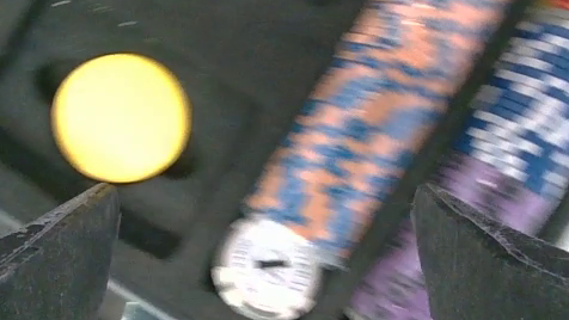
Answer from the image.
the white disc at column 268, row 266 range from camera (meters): 0.186
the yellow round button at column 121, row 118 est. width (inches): 2.1
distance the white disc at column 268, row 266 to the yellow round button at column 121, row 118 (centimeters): 7.8
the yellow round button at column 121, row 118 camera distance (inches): 7.7
